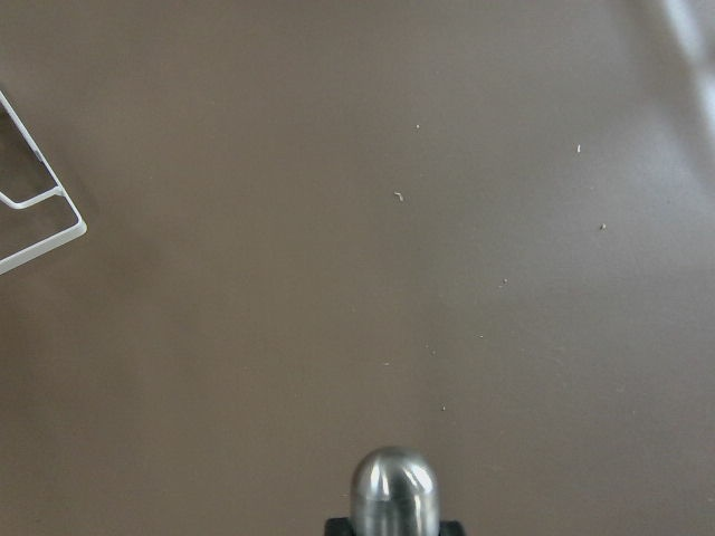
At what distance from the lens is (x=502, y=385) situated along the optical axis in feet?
1.111

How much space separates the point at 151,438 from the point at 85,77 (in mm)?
225

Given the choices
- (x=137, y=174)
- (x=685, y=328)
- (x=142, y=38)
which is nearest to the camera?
(x=137, y=174)

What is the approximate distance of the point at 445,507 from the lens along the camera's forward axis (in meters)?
0.311

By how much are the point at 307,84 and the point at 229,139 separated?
0.069 meters

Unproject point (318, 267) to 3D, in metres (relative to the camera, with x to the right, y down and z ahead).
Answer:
(-0.025, -0.002, 0.330)

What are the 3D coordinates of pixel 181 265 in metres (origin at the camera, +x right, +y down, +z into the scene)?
(-0.106, -0.003, 0.311)

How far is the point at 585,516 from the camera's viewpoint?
33.0 cm

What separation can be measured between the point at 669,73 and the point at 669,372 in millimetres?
256

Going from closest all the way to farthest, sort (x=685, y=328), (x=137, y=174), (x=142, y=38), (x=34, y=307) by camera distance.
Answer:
(x=34, y=307)
(x=137, y=174)
(x=142, y=38)
(x=685, y=328)

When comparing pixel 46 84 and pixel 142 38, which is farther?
pixel 142 38

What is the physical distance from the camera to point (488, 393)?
335 millimetres

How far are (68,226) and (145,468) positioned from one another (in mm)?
145

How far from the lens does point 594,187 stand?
0.394m

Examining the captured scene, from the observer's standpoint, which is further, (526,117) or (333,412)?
(526,117)

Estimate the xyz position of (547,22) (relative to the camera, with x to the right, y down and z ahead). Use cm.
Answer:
(15.6, -20.4, 42.5)

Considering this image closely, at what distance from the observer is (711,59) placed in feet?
1.502

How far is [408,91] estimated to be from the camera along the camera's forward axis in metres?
0.378

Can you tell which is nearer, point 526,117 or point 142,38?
point 142,38

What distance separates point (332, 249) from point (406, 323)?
6.7 centimetres

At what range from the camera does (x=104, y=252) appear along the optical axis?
11.94 inches

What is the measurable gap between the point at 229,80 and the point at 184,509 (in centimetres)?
26.5

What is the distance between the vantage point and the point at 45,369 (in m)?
0.282
